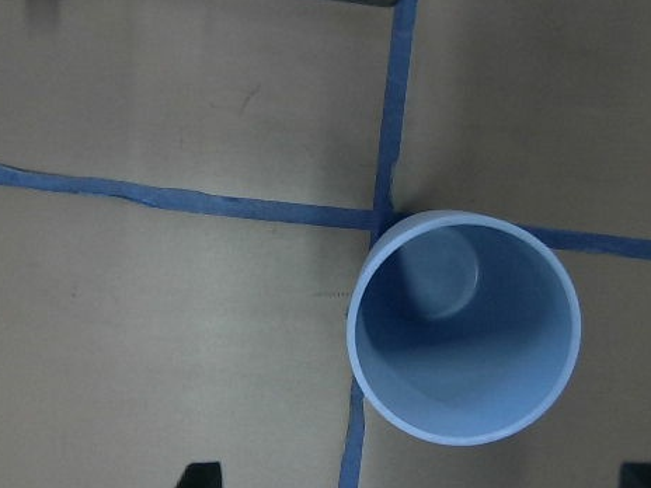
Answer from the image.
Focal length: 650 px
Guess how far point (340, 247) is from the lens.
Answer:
Close to 0.315 m.
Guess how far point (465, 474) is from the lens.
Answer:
Close to 0.330 m.
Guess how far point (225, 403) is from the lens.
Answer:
Close to 0.329 m.
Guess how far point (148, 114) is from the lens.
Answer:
Close to 0.309 m.
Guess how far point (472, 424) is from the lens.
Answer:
Close to 0.227 m.
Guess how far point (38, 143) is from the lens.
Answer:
Close to 0.313 m.
